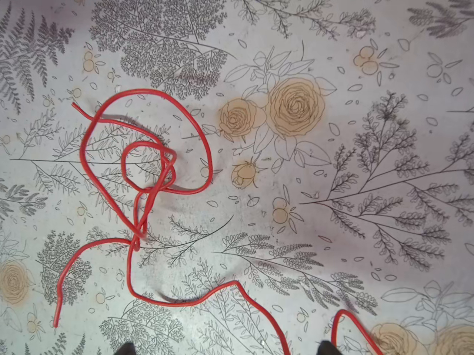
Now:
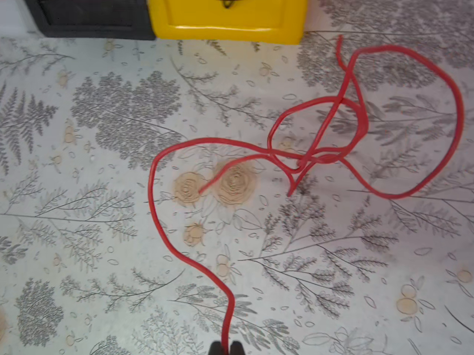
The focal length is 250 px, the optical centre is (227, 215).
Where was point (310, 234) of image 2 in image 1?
[395, 168]
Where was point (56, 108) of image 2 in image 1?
[72, 31]
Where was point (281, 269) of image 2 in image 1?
[356, 213]
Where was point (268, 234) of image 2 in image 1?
[339, 170]
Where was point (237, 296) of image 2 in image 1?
[298, 246]
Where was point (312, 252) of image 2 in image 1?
[397, 191]
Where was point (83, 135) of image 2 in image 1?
[106, 62]
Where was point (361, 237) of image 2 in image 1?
[464, 170]
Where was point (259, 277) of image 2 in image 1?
[327, 223]
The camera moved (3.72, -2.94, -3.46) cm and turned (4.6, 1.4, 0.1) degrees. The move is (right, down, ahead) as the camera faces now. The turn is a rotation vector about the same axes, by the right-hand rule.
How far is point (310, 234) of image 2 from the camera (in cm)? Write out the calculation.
Same point in image 1: (395, 168)
Lens distortion: small
Corrected for the turn = (395, 168) rotated by (-4.6, -1.4, -0.1) degrees = (384, 189)
Disparity in x = 384 - 310 = 74 px
Pixels from centre = 384 - 227 = 157 px
Depth = (focal length * move right - pixels from centre * move ahead) / disparity = (250 * 3.72 - 157 * (-3.46)) / 74 = (930 - (-543.22)) / 74 = 1473.22 / 74 = 19.9 cm
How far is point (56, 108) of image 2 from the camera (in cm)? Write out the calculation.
Same point in image 1: (72, 31)
Lens distortion: small, but non-square pixels can throw off triangulation
Depth by eye ~ 26.3 cm
